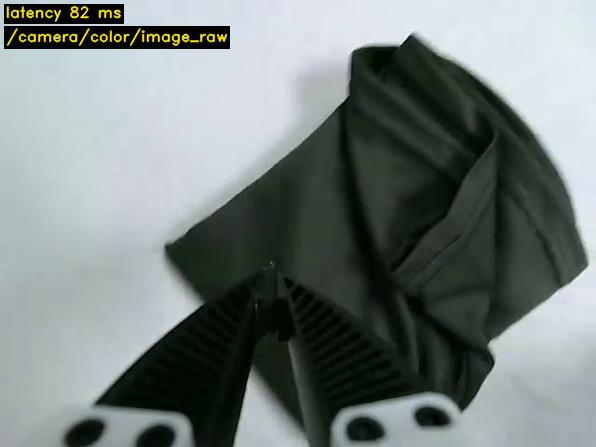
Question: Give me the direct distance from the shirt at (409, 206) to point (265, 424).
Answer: The shirt at (409, 206) and point (265, 424) are 14.6 cm apart.

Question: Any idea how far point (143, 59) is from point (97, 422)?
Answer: Point (97, 422) lies at a distance from point (143, 59) of about 22.6 cm.

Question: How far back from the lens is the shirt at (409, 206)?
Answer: Relative to the camera, the shirt at (409, 206) sits at a depth of 23.3 cm.

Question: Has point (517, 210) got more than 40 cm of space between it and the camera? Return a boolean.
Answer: False

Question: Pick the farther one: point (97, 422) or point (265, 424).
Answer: Of point (97, 422) and point (265, 424), the one with the larger depth is point (265, 424).

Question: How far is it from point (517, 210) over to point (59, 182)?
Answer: The segment joining point (517, 210) and point (59, 182) has a length of 26.1 cm.

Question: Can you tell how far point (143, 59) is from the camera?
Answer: Relative to the camera, point (143, 59) sits at a depth of 24.8 cm.

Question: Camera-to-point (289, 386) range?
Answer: By my estimate, point (289, 386) is 23.2 cm from the camera.

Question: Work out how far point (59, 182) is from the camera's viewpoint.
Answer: In camera coordinates, point (59, 182) has a depth of 25.0 cm.

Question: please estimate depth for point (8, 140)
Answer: From the viewpoint of this photo, point (8, 140) is 25.2 cm away.

